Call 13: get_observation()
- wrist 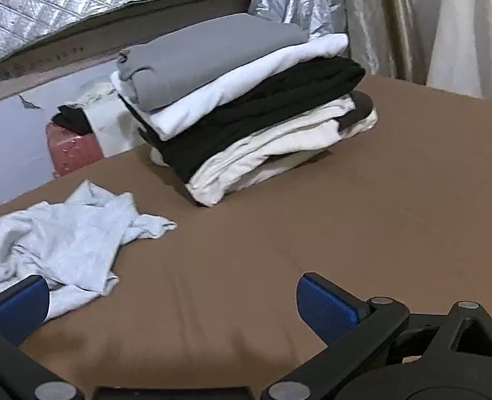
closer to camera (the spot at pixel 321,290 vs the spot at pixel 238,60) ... The spot at pixel 321,290
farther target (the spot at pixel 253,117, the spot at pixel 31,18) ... The spot at pixel 31,18
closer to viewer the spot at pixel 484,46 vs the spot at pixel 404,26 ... The spot at pixel 484,46
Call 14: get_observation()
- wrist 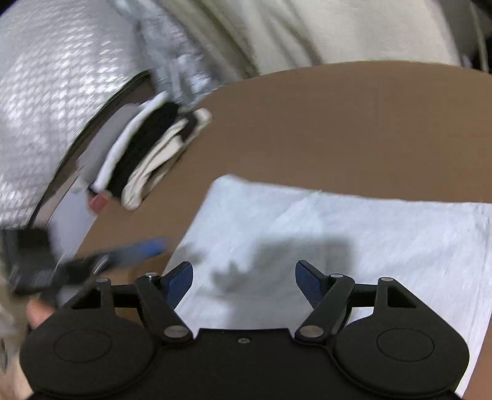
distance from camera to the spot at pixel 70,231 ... 37.7 in
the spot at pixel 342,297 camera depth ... 3.0 in
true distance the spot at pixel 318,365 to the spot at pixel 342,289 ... 1.8 in
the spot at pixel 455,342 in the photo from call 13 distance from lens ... 3.0 in
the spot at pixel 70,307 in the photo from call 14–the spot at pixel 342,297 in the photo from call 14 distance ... 4.0 in
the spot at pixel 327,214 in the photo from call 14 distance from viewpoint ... 9.7 in
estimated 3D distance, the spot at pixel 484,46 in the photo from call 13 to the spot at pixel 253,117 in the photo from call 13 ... 25.6 in
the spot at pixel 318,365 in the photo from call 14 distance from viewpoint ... 1.7 in
